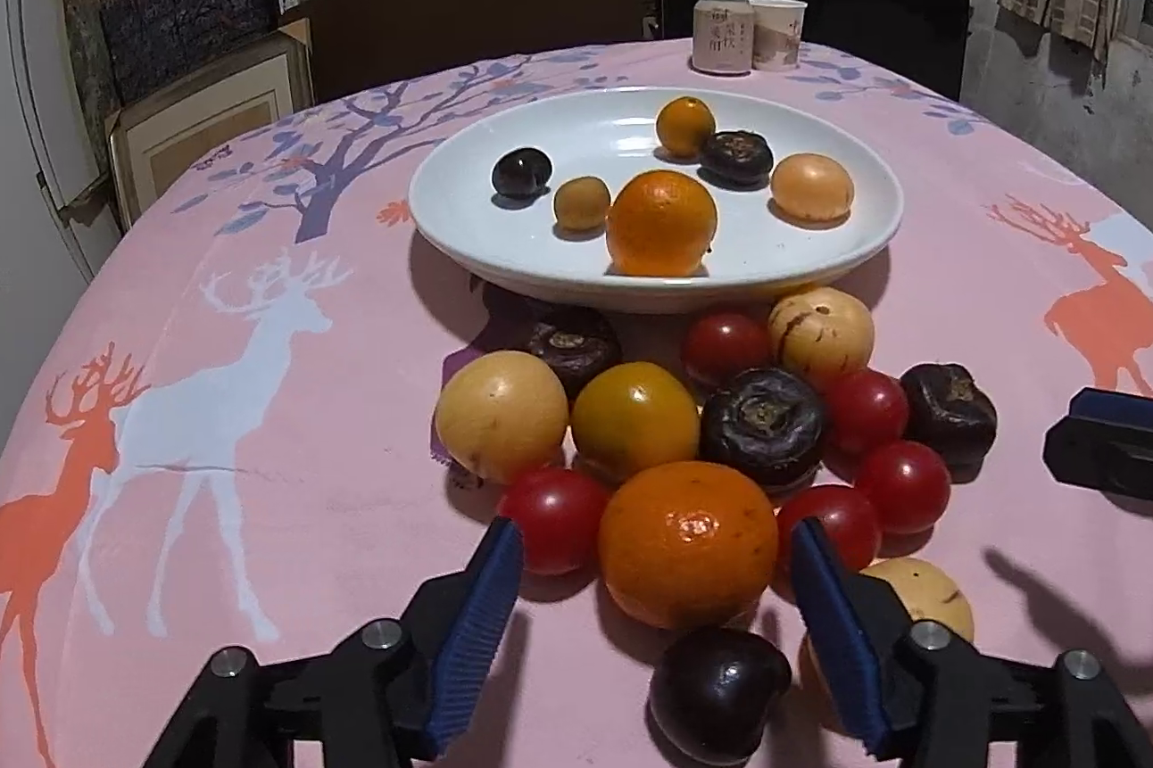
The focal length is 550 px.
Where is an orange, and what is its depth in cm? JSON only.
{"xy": [689, 535], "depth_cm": 12.0}
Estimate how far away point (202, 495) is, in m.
0.155
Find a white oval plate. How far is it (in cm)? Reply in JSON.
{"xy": [590, 132], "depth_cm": 34.1}
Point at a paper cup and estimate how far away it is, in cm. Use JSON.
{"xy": [778, 15], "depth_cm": 48.1}
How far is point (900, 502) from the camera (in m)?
0.143
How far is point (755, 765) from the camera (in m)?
0.111
